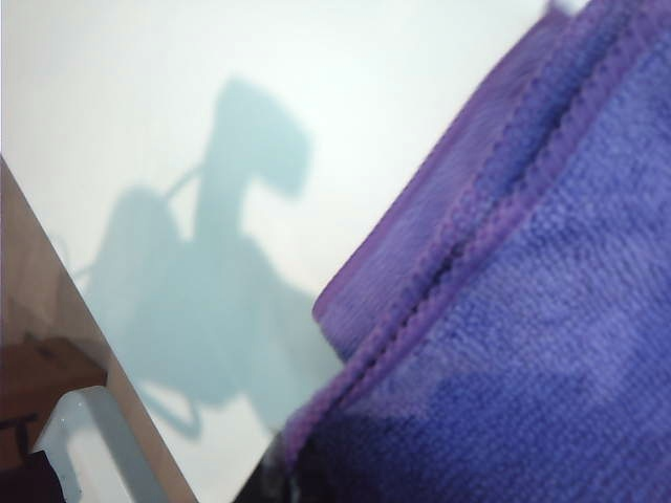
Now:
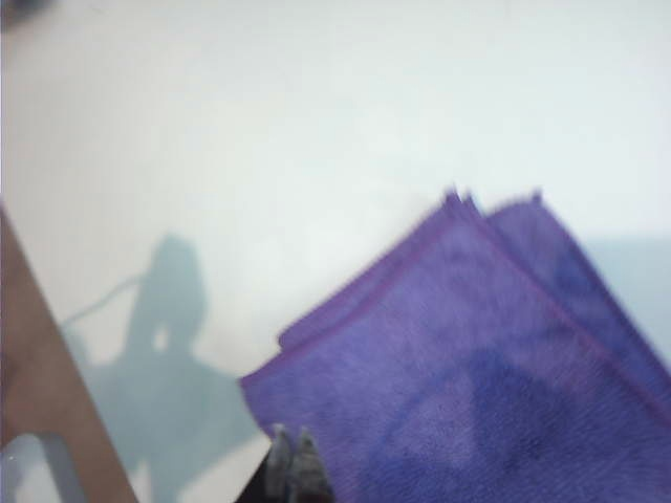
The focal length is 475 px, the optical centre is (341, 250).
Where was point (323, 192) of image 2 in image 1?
[326, 42]
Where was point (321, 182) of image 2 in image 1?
[321, 28]
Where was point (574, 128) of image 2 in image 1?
out of view
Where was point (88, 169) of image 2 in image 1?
[58, 87]
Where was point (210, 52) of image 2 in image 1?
out of view
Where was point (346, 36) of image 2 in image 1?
out of view
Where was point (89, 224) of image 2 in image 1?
[72, 155]
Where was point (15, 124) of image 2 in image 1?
out of view
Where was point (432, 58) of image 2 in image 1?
out of view
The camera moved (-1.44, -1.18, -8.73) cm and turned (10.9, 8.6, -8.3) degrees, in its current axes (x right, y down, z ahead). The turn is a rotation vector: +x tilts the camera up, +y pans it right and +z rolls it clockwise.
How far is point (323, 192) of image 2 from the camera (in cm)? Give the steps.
Same point in image 1: (326, 42)
Lens distortion: small
With the camera's turn undone = (326, 42) rotated by (-10.9, -8.6, 8.3) degrees = (280, 136)
Disparity in y = 136 − 192 = -56 px
Pixels from centre = 136 − 250 = -114 px
Depth = (focal length × move down − pixels from centre × move ahead) / disparity = (475 × (-1.18) − (-114) × (-8.73)) / (-56) = (-560.5 − 995.22) / (-56) = -1555.72 / (-56) = 27.8 cm
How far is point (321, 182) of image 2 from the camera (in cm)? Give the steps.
Same point in image 1: (321, 28)
Lens distortion: small
With the camera's turn undone = (321, 28) rotated by (-10.9, -8.6, 8.3) degrees = (277, 123)
Disparity in y = 123 − 182 = -59 px
Pixels from centre = 123 − 250 = -127 px
Depth = (focal length × move down − pixels from centre × move ahead) / disparity = (475 × (-1.18) − (-127) × (-8.73)) / (-59) = (-560.5 − 1108.71) / (-59) = -1669.21 / (-59) = 28.3 cm
